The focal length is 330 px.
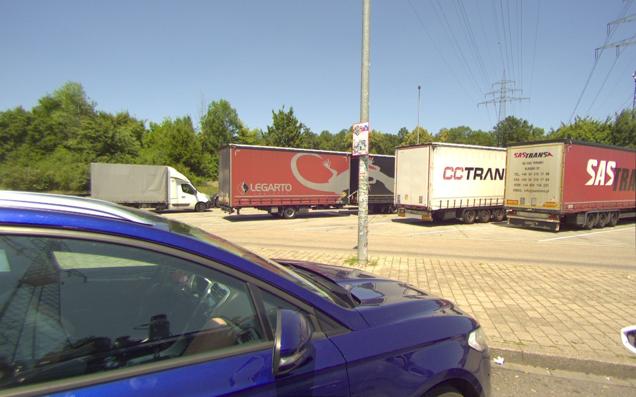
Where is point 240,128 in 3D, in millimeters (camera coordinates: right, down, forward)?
(-10161, -8960, 41780)

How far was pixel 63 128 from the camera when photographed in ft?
141

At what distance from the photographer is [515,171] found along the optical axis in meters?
15.8

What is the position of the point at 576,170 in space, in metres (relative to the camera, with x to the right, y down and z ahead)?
(11.77, -1.33, 14.97)

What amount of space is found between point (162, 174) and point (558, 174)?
22.5 meters

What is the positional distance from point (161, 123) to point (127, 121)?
516cm

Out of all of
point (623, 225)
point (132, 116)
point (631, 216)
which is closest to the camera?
point (623, 225)

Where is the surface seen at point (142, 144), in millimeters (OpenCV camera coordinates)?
(-23285, -7092, 42729)

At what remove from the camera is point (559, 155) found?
14.1 meters

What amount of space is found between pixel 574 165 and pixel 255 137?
3661cm

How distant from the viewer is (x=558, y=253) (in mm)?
8790

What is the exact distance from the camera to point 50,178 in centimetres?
2813

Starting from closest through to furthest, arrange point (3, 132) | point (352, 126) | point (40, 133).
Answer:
point (352, 126) → point (3, 132) → point (40, 133)

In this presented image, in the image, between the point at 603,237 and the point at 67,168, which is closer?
the point at 603,237

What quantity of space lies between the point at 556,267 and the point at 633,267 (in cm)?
230

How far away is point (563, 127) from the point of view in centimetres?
3994

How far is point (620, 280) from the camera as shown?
18.0ft

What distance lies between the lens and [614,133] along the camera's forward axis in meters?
35.5

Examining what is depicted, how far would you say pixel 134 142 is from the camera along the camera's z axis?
4132 cm

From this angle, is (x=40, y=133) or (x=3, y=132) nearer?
(x=3, y=132)

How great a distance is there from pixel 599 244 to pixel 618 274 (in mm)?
6424

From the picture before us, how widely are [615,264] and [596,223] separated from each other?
1151cm
